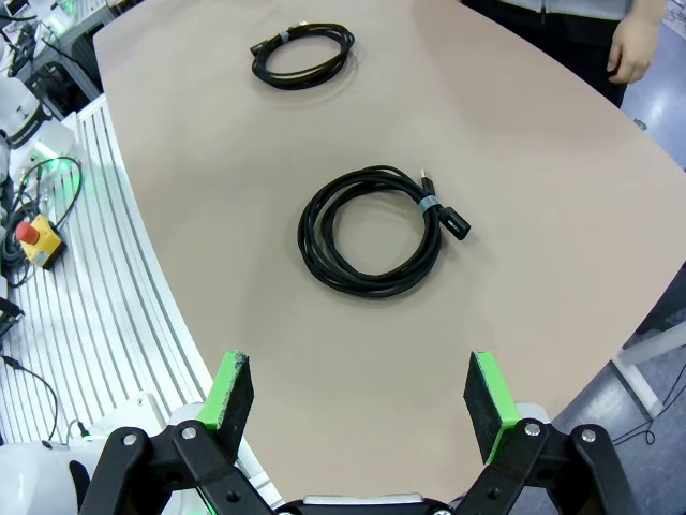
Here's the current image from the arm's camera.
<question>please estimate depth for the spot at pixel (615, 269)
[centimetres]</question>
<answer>About 32.6 centimetres</answer>
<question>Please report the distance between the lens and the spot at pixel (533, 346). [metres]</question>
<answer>About 0.314 metres</answer>
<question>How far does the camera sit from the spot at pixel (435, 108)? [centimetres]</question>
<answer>About 43.5 centimetres</answer>
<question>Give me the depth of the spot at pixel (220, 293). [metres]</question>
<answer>About 0.378 metres</answer>
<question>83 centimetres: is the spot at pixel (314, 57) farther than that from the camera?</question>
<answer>No</answer>
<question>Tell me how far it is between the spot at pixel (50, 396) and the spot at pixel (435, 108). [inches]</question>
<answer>About 30.0 inches</answer>
